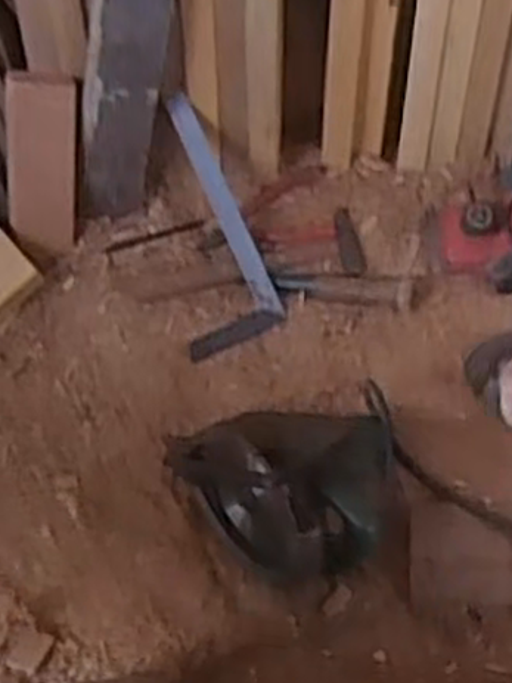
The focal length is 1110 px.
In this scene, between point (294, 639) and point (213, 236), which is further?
point (213, 236)

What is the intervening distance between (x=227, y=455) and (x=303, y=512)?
0.354 ft

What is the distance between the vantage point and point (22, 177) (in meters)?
1.362

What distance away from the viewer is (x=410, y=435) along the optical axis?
1.337 metres

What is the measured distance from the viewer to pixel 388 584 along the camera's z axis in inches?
49.08

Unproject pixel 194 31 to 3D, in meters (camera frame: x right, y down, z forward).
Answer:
(-0.069, -0.347, 1.290)

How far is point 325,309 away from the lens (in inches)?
55.13

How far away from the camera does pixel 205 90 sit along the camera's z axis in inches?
52.85

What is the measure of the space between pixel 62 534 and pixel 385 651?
40.2 centimetres

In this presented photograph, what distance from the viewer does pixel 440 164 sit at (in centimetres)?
143.8

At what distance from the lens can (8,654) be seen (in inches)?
46.98

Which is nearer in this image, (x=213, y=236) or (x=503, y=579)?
(x=503, y=579)

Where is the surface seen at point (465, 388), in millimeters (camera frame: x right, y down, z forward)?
(260, 59, 1363)

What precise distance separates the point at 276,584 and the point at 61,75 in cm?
63.3

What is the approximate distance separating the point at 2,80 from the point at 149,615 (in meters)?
0.648

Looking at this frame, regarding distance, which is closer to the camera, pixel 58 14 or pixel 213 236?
pixel 58 14

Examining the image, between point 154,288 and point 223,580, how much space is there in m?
0.373

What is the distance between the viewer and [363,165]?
1.461 meters

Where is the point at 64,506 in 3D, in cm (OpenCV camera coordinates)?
(-22.8, 19.8, 131.3)

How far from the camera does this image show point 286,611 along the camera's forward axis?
1.274 meters

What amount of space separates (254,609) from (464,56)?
0.707m
